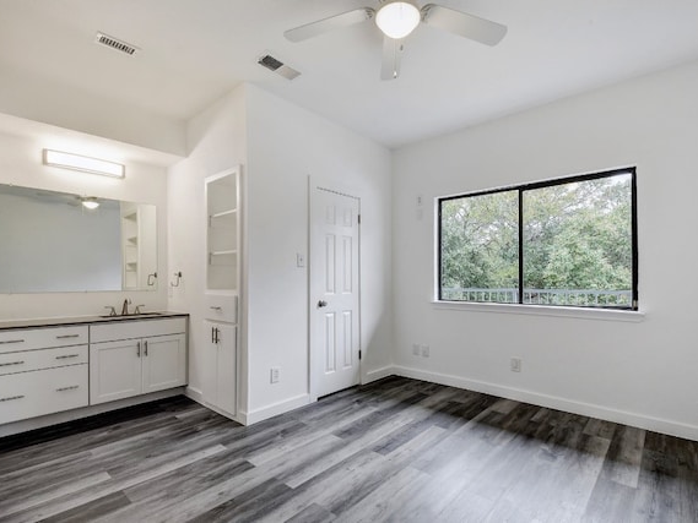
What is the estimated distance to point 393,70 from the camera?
7.26ft

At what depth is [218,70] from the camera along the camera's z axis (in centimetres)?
281

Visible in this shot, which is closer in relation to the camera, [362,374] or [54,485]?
[54,485]

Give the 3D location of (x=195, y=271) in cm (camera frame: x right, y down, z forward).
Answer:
(-150, 10, 360)

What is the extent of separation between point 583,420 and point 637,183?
1.96 meters

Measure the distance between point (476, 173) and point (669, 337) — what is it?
2.13m

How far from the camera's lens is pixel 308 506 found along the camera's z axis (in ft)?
6.18

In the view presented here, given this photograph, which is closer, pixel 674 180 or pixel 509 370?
pixel 674 180

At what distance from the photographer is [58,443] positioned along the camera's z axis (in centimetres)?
266

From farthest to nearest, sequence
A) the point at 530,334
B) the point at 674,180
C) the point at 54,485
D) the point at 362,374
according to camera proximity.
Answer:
the point at 362,374 > the point at 530,334 > the point at 674,180 > the point at 54,485

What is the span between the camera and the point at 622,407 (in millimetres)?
2793

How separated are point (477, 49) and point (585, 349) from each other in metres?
2.52

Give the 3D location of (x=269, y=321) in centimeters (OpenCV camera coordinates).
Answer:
(-67, 51, 309)

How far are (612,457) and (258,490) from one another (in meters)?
2.24

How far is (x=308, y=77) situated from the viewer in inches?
113

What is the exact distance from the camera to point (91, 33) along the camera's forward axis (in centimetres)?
238

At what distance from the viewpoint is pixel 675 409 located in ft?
8.42

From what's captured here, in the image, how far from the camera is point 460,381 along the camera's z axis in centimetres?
375

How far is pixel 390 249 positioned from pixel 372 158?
3.60 ft

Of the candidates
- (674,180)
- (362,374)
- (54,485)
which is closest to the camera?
(54,485)

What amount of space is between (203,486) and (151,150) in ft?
9.64

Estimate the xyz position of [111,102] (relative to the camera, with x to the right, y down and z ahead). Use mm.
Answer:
(-2085, -1401, 3249)

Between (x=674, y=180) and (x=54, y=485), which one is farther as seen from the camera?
(x=674, y=180)
